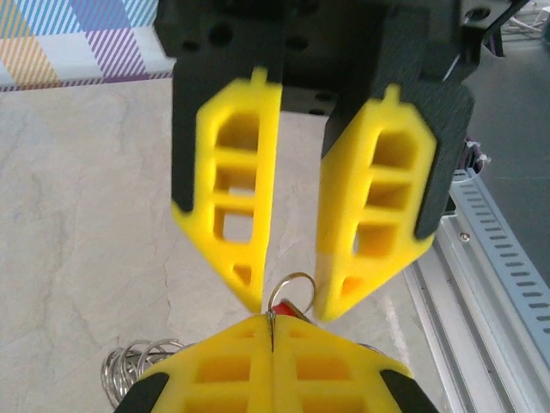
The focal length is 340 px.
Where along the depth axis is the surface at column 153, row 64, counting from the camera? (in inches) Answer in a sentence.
From where the picture was taken, the surface at column 153, row 64 is about 25.6 inches away.
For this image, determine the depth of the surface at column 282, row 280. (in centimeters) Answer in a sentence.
The surface at column 282, row 280 sits 32.9 centimeters from the camera.
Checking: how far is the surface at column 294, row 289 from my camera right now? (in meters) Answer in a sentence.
The z-distance from the camera to the surface at column 294, row 289 is 0.334 meters.
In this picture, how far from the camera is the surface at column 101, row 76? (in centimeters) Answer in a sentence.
From the lens, the surface at column 101, row 76 is about 66.2 centimeters away.
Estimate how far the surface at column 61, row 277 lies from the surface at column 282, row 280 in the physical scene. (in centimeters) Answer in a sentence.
The estimated distance from the surface at column 61, row 277 to the surface at column 282, row 280 is 23.7 centimeters.
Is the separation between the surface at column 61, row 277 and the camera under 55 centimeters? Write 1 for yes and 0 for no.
1
